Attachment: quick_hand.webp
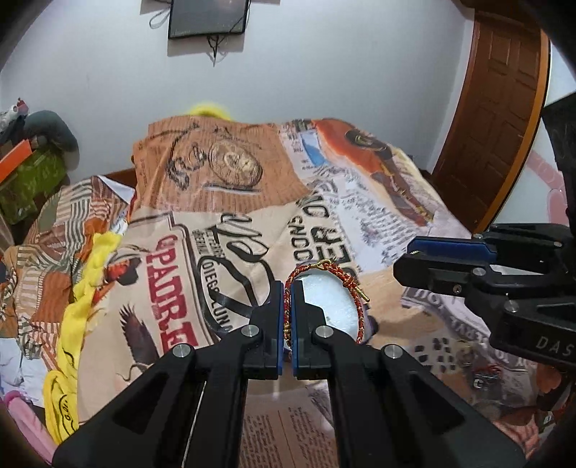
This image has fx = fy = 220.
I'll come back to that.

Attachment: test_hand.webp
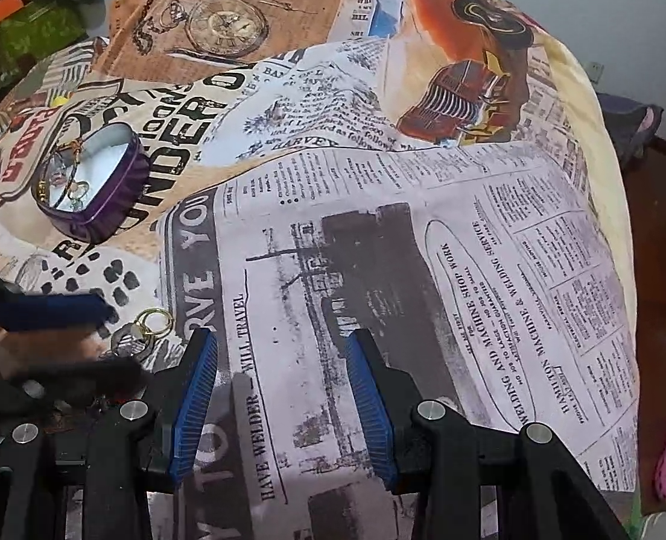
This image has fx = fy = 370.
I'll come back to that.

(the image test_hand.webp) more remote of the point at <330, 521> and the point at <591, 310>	The point at <591, 310>.
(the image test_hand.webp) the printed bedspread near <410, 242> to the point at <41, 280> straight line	0.25 m.
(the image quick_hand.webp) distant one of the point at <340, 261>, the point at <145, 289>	The point at <340, 261>.
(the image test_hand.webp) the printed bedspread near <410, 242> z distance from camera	0.21 m.
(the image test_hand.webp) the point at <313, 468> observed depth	0.13 m.
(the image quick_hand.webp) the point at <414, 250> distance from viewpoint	0.12 m.
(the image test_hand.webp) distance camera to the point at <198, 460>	0.12 m.
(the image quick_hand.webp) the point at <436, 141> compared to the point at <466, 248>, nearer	The point at <466, 248>.
